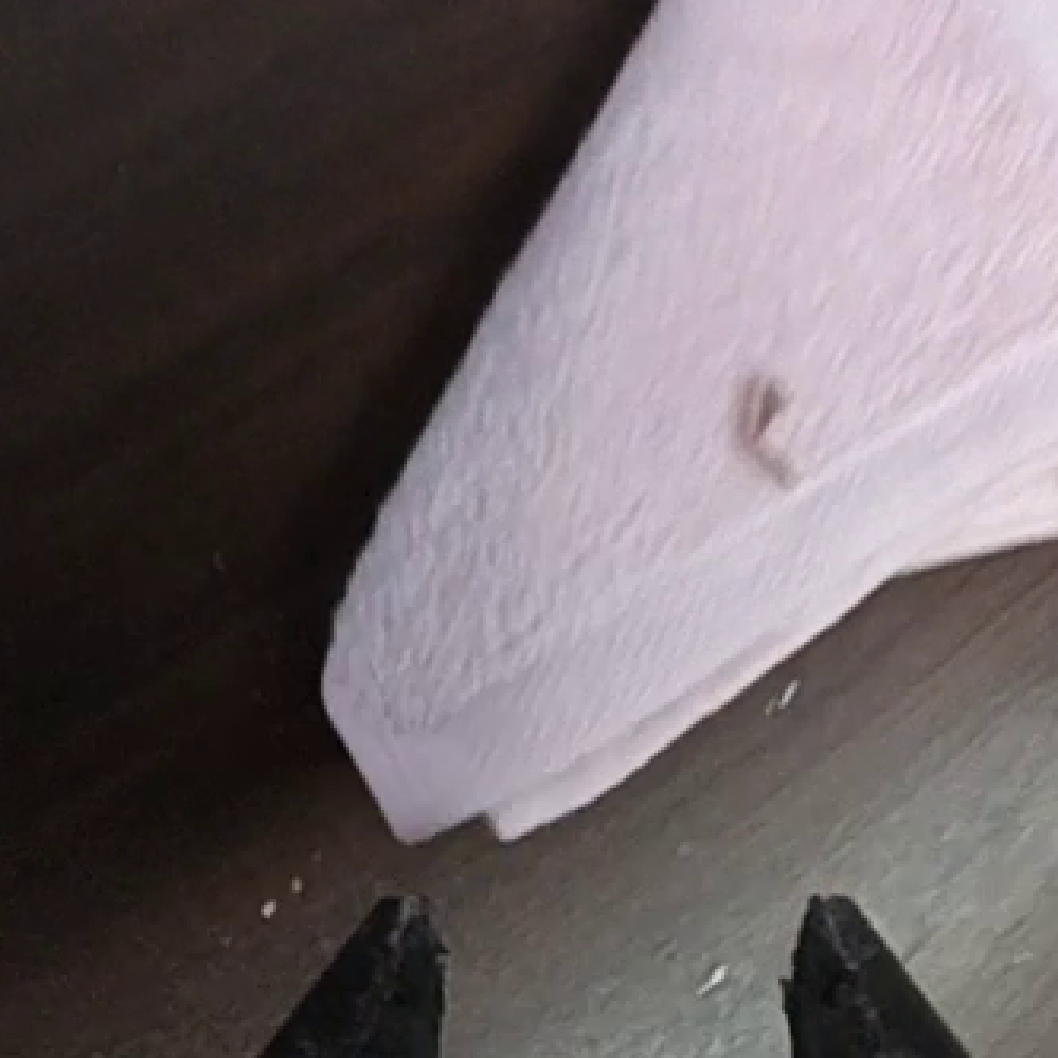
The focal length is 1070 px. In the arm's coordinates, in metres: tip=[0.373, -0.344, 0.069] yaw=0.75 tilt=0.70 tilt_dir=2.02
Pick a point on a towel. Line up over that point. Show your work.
Towel: pixel (1053, 176)
Where the gripper would land: (517, 847)
Error right in the image: about 0.098 m
Error up in the image: about 0.116 m
Image right, in the arm's axes = (cos(yaw), sin(yaw)) = (cos(0.75), sin(0.75)) = (0.732, 0.682)
Image up, in the arm's axes = (-sin(yaw), cos(yaw)) = (-0.682, 0.732)
Move = error right * image right + error up * image up = 0.098 * (0.732, 0.682) + 0.116 * (-0.682, 0.732) = (-0.007, 0.152) m
Goal = tip + move = (0.373, -0.344) + (-0.007, 0.152) = (0.366, -0.192) m
Distance to move = sqrt((-0.007)^2 + 0.152^2) = 0.152 m
Lined up already (within 0.02 m)? 0.152 >= 0.02, so no
